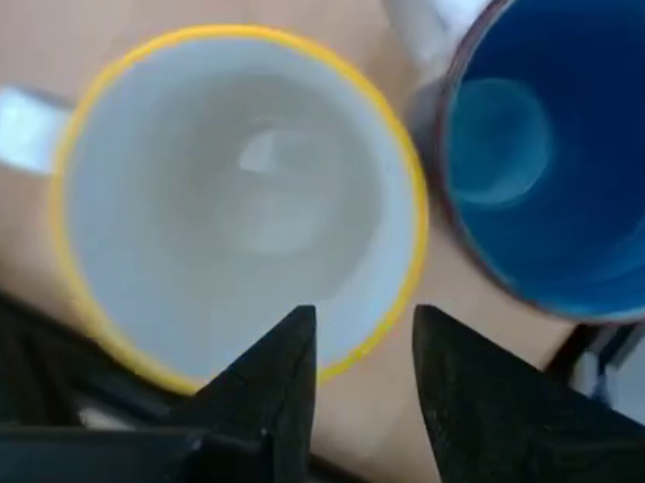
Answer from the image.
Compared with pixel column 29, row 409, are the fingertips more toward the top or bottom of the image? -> The fingertips are nearer the top of the image than pixel column 29, row 409.
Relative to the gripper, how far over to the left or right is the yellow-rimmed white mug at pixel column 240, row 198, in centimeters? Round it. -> 4 centimeters left, approximately.
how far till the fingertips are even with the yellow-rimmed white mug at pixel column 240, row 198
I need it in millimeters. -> Roughly 102 millimeters ahead of the tips.
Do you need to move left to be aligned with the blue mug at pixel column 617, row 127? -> no
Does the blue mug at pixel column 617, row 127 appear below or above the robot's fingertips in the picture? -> The blue mug at pixel column 617, row 127 appears above the robot's fingertips in the picture.
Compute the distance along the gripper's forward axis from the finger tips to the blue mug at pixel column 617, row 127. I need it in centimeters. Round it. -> 7 centimeters ahead.
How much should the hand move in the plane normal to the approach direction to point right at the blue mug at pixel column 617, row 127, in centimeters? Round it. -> The gripper should go 9 centimeters right and 3 centimeters up.
